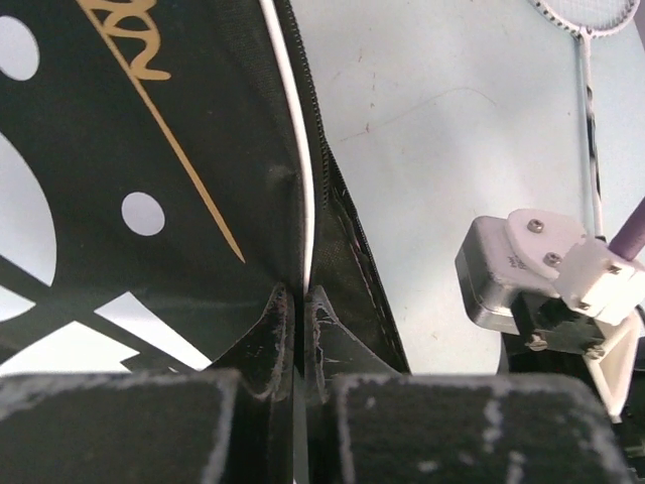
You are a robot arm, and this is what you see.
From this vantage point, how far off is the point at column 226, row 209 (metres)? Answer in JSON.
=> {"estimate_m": 0.152}
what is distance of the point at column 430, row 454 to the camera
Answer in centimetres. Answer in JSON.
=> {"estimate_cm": 3.1}
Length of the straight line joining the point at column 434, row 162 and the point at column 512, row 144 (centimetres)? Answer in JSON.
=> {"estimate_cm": 9.1}
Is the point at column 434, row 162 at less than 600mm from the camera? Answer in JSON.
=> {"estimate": true}
